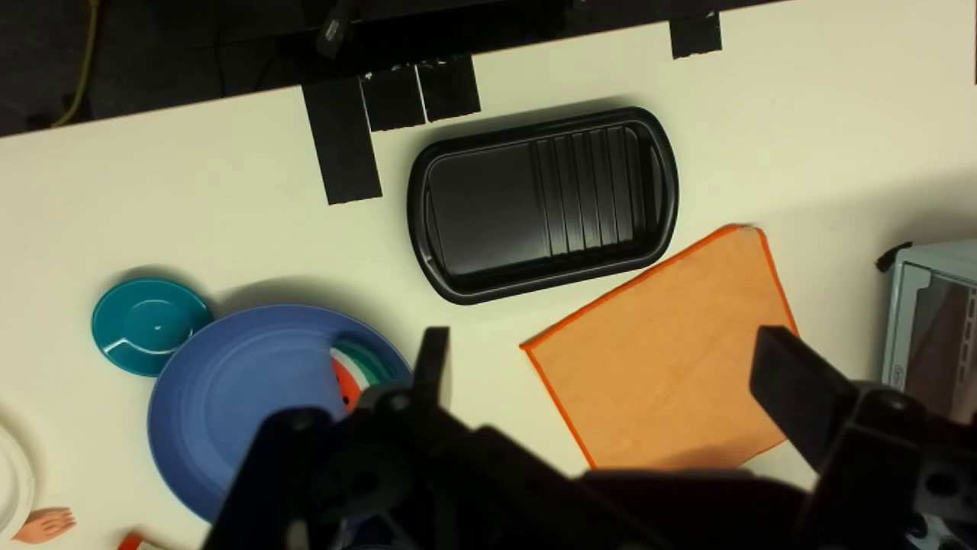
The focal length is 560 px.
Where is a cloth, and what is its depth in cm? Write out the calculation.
Location: (662, 367)
Opposite edges: (573, 437), (791, 312)
Size in the image = sqrt((791 - 573)**2 + (437 - 312)**2) = 251 px
Real size ~ 27.7 cm
Distance from the camera = focal length * real size / size in the image = 560 * 27.7 / 251 = 61.8 cm
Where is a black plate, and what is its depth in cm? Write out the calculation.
Location: (543, 204)
Opposite edges: (409, 230), (677, 183)
Size in the image = sqrt((677 - 409)**2 + (230 - 183)**2) = 272 px
Real size ~ 25.5 cm
Distance from the camera = focal length * real size / size in the image = 560 * 25.5 / 272 = 52.5 cm
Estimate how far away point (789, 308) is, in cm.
61.8
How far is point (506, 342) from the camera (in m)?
0.578
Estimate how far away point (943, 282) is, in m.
0.579
